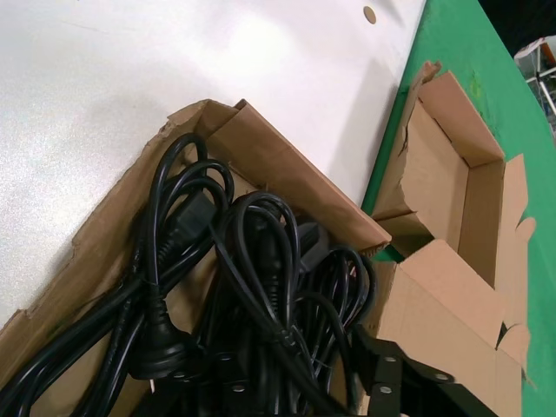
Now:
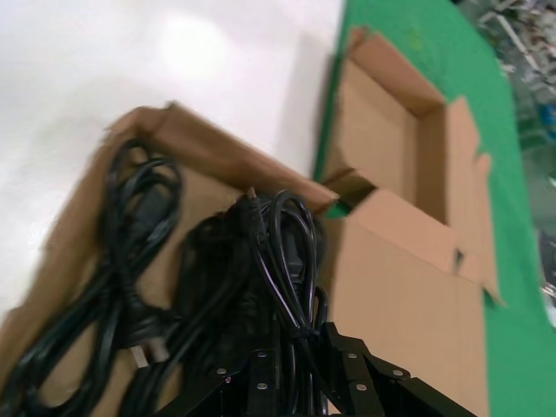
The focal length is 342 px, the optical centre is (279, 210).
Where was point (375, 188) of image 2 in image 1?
[431, 237]
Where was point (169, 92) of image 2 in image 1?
[232, 91]
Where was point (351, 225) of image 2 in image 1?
[400, 273]
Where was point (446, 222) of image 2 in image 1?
[494, 287]
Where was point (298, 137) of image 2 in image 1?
[352, 165]
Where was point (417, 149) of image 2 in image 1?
[466, 201]
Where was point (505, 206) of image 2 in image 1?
[542, 277]
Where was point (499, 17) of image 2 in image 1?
[540, 83]
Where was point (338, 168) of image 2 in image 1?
[394, 208]
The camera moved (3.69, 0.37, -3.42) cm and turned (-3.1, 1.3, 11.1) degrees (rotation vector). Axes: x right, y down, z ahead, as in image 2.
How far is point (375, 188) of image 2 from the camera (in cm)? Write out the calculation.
Same point in image 1: (431, 237)
Lens distortion: small
Corrected for the turn = (431, 237) rotated by (3.1, -1.3, -11.1) degrees = (422, 190)
Disparity in x = 422 - 375 = 47 px
Pixels from centre = 422 - 279 = 143 px
Depth = (focal length * move right - pixels from centre * move ahead) / disparity = (342 * 3.69 - 143 * (-3.42)) / 47 = (1261.98 - (-489.06)) / 47 = 1751.04 / 47 = 37.3 cm
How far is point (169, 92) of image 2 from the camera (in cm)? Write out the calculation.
Same point in image 1: (232, 91)
Lens distortion: small
Corrected for the turn = (232, 91) rotated by (3.1, -1.3, -11.1) degrees = (199, 82)
Disparity in x = 199 - 169 = 30 px
Pixels from centre = 199 - 279 = -80 px
Depth = (focal length * move right - pixels from centre * move ahead) / disparity = (342 * 3.69 - (-80) * (-3.42)) / 30 = (1261.98 - 273.6) / 30 = 988.38 / 30 = 32.9 cm
